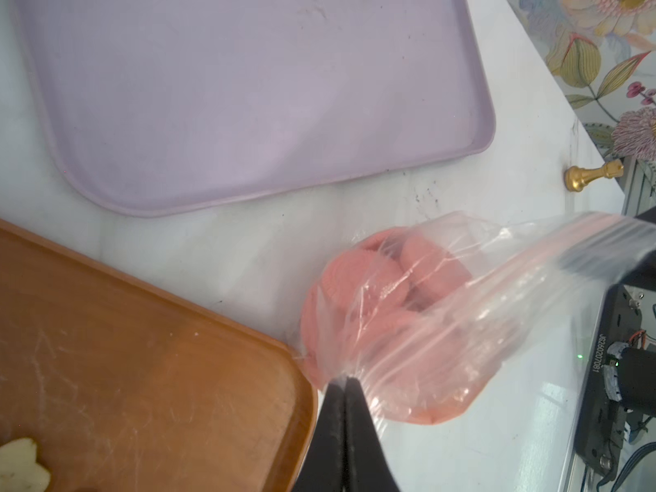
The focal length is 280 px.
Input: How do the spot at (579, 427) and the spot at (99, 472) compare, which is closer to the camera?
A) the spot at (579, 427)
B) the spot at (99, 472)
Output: B) the spot at (99, 472)
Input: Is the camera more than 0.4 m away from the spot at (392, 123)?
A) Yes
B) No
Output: B) No
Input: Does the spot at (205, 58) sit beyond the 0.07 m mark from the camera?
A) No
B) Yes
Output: B) Yes
